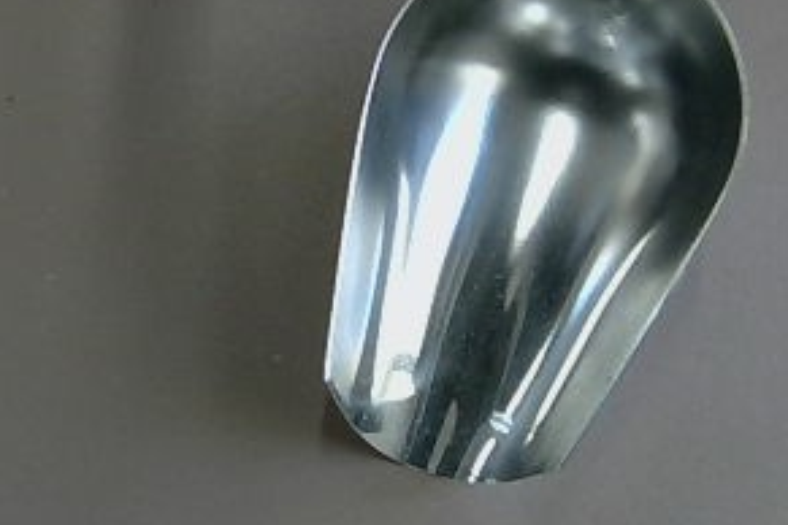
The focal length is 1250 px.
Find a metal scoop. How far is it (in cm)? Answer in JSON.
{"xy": [553, 109], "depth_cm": 34.7}
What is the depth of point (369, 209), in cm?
33.4
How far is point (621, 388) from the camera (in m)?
0.354
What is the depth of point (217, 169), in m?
0.366
